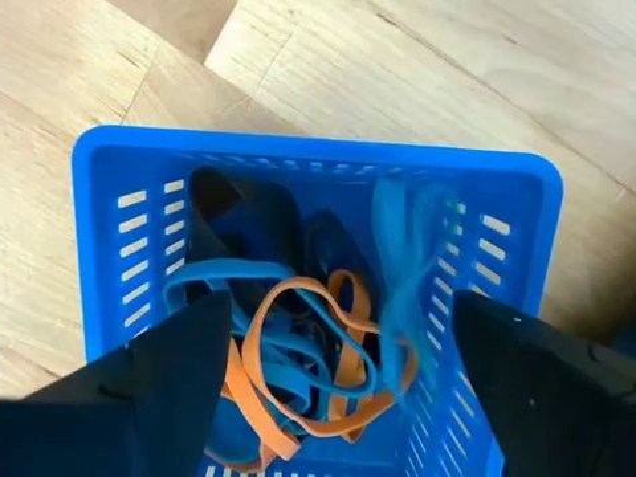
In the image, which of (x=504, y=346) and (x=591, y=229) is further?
(x=591, y=229)

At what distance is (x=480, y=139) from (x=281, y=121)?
0.070 metres

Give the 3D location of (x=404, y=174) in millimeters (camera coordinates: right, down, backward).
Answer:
(24, -18, -123)

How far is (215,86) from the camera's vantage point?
148 mm

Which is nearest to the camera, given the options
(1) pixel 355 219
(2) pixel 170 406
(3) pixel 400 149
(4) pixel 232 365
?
(2) pixel 170 406

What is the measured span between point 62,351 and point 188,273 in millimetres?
90

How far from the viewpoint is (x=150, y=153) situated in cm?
10.7

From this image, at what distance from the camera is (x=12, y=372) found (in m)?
0.179

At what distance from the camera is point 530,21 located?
0.142m

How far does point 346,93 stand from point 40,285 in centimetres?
14.1

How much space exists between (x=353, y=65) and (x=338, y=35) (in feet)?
0.036

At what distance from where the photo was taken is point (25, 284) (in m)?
0.168

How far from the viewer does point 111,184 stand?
0.348ft

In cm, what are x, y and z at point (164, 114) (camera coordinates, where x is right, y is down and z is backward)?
(-5.4, -4.4, -15.1)

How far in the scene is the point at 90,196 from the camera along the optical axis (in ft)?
0.327

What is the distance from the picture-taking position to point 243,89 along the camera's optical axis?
0.486 feet

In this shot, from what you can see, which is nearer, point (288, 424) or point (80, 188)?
point (80, 188)

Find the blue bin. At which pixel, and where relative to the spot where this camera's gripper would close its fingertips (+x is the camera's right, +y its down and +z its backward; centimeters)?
(309, 292), offset (-1.0, -0.2, -2.3)
